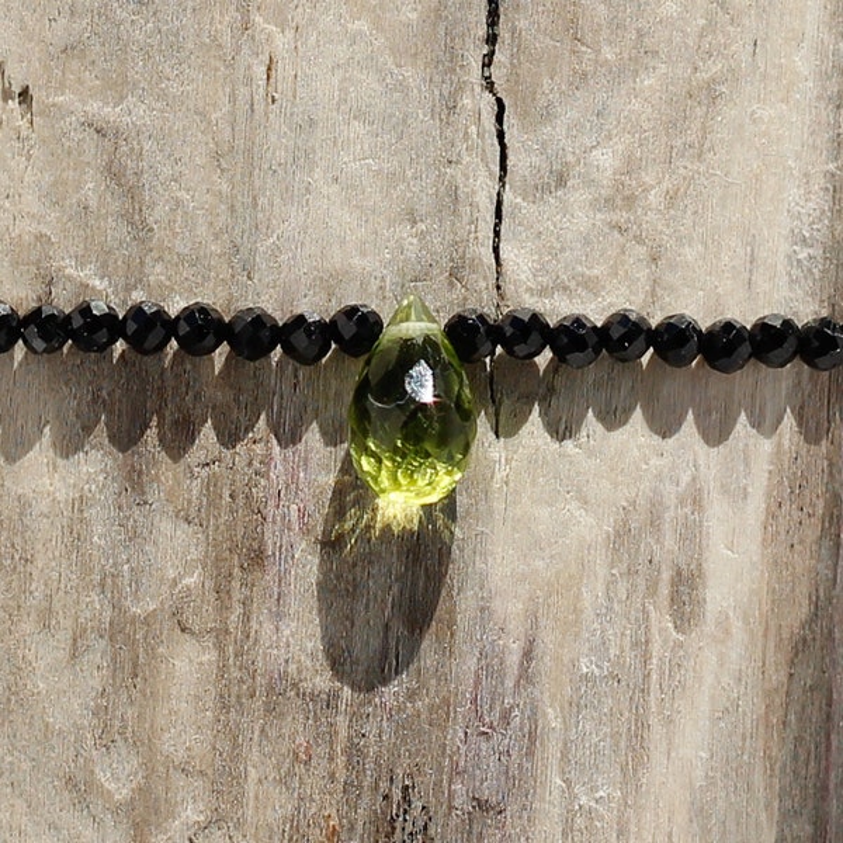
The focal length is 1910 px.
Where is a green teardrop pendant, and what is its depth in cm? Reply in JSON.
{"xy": [412, 410], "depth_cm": 10.5}
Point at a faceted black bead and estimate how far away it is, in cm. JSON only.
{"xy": [356, 329], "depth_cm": 11.1}
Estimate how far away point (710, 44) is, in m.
0.11
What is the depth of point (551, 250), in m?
0.11
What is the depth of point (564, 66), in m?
0.11
